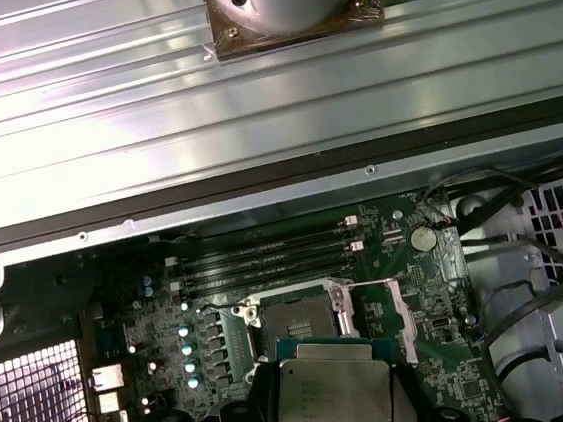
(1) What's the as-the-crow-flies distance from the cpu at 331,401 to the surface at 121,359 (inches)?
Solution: 9.1 inches
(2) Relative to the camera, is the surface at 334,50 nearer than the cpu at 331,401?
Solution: no
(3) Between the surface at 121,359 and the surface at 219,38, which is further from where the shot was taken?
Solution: the surface at 219,38
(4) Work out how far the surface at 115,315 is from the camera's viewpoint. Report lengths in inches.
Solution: 13.1 inches
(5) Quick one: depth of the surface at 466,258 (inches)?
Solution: 13.0 inches
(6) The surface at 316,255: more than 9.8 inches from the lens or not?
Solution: yes
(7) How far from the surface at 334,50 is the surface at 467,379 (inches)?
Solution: 12.1 inches
